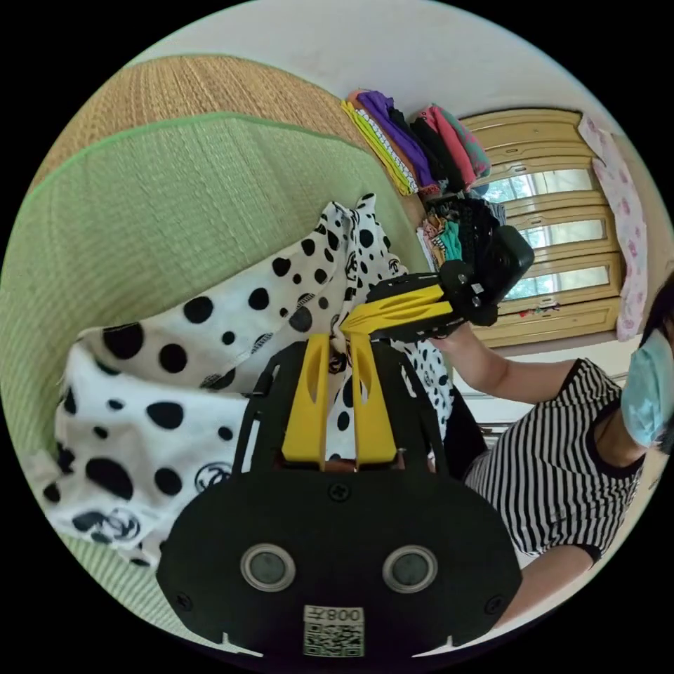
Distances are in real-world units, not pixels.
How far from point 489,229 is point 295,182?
892mm

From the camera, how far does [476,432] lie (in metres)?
0.526

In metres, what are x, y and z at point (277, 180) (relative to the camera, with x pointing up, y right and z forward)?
(0.169, -0.065, 0.157)

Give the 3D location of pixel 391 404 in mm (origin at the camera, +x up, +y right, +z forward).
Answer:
(-25, 21, 79)

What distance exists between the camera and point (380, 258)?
28.3 centimetres

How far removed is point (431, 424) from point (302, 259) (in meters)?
0.164

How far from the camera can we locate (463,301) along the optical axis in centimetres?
15.8

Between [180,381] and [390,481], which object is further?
[180,381]

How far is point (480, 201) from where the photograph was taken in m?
0.599

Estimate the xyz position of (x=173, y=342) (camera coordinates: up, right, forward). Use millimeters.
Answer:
(0, -97, 91)

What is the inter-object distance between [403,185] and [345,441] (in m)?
0.683

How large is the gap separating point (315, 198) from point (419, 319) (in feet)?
0.610

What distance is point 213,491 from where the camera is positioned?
4.3 cm

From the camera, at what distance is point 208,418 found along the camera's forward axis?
99mm

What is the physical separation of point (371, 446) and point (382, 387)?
0.029m

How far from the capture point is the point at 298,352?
10.4cm

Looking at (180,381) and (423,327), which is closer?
(180,381)

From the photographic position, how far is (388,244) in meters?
0.307

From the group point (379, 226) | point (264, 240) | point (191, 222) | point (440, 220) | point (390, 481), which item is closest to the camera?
point (390, 481)

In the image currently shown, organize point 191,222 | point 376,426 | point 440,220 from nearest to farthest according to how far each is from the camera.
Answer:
point 376,426 < point 191,222 < point 440,220

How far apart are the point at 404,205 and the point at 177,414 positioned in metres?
0.671

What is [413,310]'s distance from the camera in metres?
0.160

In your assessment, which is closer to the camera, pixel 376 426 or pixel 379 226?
pixel 376 426
